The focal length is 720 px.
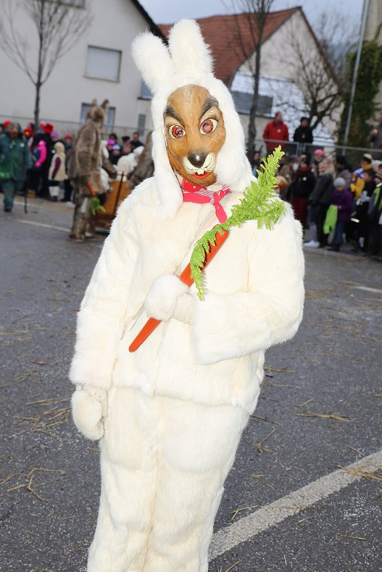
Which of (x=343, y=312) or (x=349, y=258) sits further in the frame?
(x=349, y=258)

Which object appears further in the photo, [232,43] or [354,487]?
[232,43]

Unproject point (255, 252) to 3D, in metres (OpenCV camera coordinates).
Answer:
(0.22, -0.12, 2.49)

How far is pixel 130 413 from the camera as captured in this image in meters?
2.46

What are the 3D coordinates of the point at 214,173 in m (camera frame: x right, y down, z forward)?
(0.08, -0.40, 2.55)

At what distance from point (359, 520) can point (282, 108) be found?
101ft

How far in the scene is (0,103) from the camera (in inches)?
1217

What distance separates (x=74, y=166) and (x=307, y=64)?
1977 centimetres

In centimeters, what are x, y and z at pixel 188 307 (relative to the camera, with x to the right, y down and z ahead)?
(-1, 7, 239)

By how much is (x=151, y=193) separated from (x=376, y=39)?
21784mm

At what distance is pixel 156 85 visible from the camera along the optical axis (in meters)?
2.70

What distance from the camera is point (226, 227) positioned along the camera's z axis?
7.82ft

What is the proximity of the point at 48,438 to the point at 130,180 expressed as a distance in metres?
8.28

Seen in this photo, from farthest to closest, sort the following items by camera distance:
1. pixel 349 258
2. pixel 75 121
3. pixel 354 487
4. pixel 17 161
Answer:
pixel 75 121
pixel 17 161
pixel 349 258
pixel 354 487

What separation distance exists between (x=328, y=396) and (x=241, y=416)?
11.2 ft

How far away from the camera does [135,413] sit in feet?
8.03

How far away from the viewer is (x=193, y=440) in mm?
2401

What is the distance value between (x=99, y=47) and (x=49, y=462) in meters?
31.1

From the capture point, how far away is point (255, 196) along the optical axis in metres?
2.36

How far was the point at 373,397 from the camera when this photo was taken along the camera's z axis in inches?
229

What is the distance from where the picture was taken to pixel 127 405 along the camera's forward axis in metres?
2.47

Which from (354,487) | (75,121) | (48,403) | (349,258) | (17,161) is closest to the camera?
(354,487)
